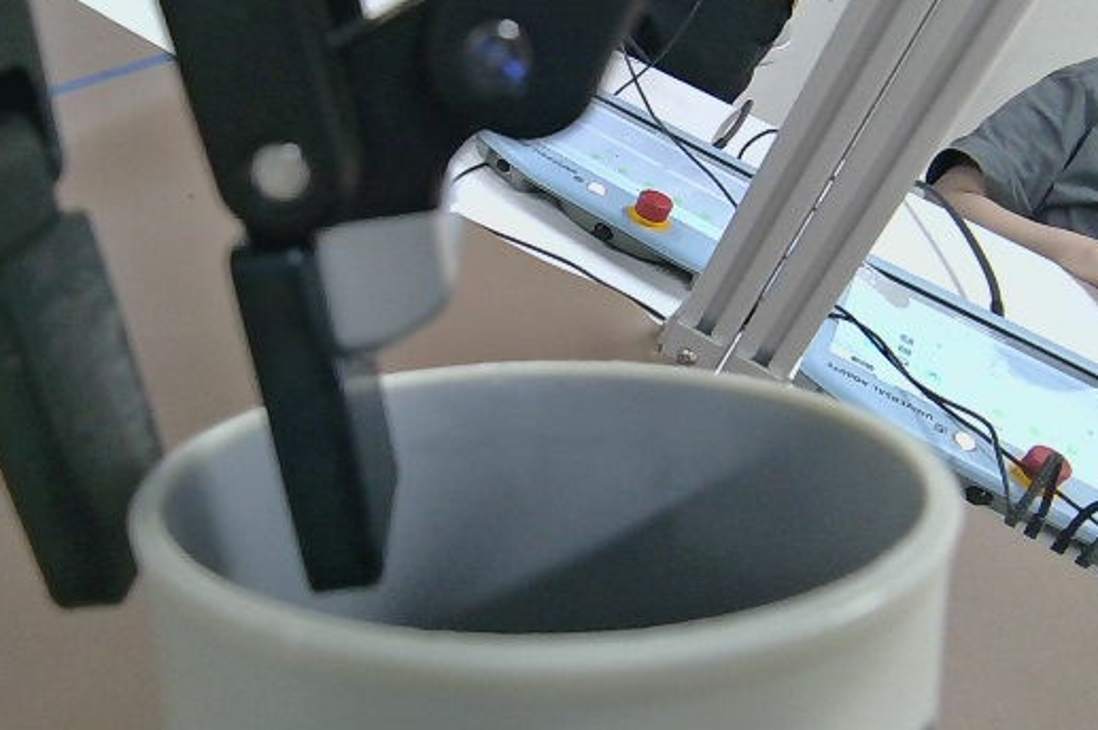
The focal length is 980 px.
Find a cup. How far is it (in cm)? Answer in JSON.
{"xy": [485, 714], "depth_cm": 7.4}
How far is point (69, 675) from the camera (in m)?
0.30
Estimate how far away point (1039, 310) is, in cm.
95.3
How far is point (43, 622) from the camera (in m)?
0.31
